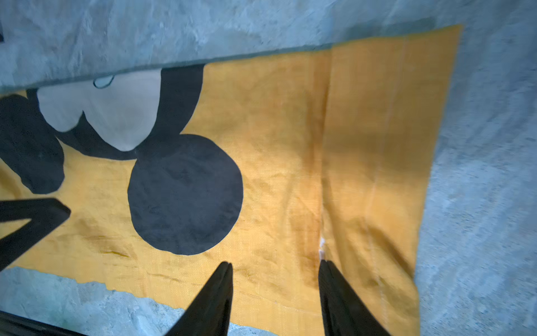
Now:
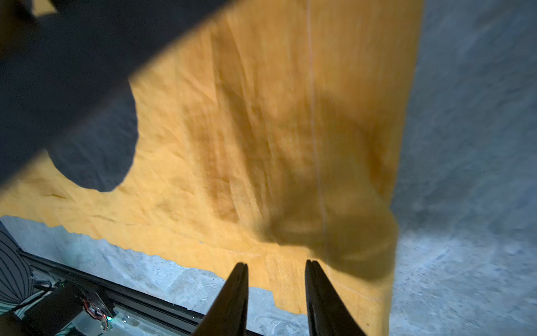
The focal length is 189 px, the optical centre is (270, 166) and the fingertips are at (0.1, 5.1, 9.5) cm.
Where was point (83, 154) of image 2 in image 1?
[168, 222]
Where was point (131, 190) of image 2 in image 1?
[215, 256]
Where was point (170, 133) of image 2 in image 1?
[265, 219]
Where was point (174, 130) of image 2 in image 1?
[269, 217]
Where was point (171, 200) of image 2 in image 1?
[251, 266]
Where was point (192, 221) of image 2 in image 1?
[271, 284]
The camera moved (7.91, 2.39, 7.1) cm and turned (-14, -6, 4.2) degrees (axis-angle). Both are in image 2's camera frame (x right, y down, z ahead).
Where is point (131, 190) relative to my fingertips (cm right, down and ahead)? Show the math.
In image 1: (215, 256)
Lens distortion: small
Without the rotation = (215, 256) rotated by (14, 6, -4.2) degrees = (244, 206)
Parallax in x = 244 - 131 = 113 px
Pixels from centre = 244 - 270 = -26 px
Depth = (focal length × move right - pixels from centre × move ahead) / parallax = (189 × 7.91 - (-26) × 7.1) / 113 = (1494.99 - (-184.6)) / 113 = 1679.59 / 113 = 14.9 cm
Right of the camera ≈ -11.1 cm
Down from the camera ≈ 1.8 cm
From the fingertips = (right, down, depth) - fingertips = (-11.1, 1.8, 14.9) - (0.1, 5.1, 9.5) = (-11.2, -3.3, 5.4) cm
Is that point where the fingertips would close? no
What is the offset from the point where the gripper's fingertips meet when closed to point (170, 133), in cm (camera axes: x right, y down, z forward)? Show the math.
In image 1: (265, 219)
Lens distortion: small
Without the rotation = (265, 219) rotated by (14, 6, -4.2) degrees = (287, 171)
Parallax in x = 287 - 170 = 117 px
Pixels from centre = 287 - 270 = 17 px
Depth = (focal length × move right - pixels from centre × move ahead) / parallax = (189 × 7.91 - 17 × 7.1) / 117 = (1494.99 - 120.7) / 117 = 1374.29 / 117 = 11.7 cm
Right of the camera ≈ -6.3 cm
Down from the camera ≈ -1.9 cm
From the fingertips = (right, down, depth) - fingertips = (-6.3, -1.9, 11.7) - (0.1, 5.1, 9.5) = (-6.4, -7.0, 2.2) cm
Is that point where the fingertips would close? no
